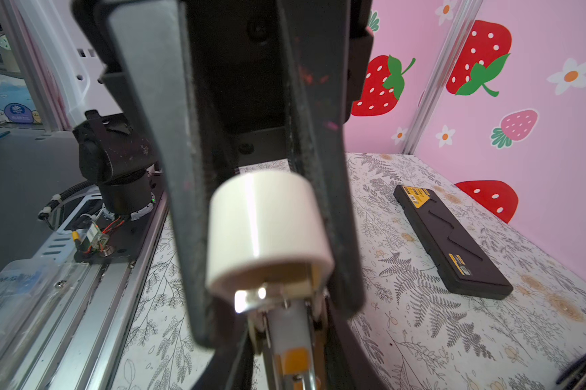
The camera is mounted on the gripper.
How far does the black case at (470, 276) sit to either side of the jaws?
Approximately 0.269 meters right.
Tool tip moves 0.4 meters along its heading. Still short of the black case afterwards? True or false?
false
